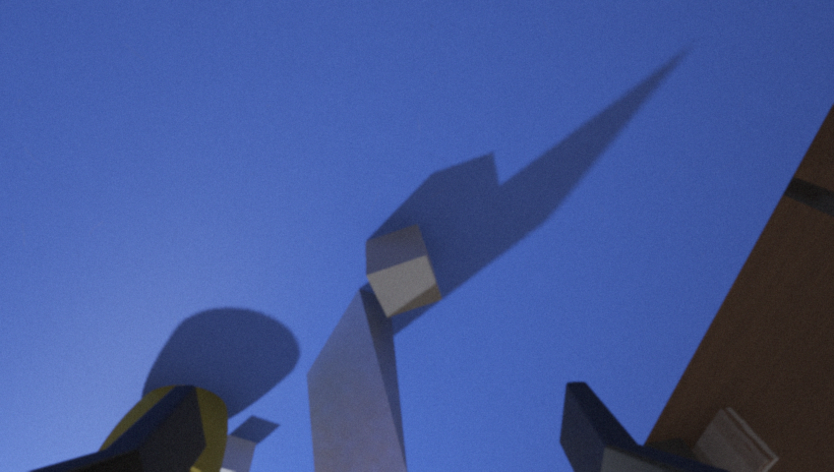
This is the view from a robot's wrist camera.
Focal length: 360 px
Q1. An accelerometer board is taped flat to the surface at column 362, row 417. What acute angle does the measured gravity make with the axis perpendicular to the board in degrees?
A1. 78 deg

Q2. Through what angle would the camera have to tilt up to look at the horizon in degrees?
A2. 57 deg

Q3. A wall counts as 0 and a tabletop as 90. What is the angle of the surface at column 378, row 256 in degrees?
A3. 0 deg

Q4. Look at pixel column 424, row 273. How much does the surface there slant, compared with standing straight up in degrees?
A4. 90 deg

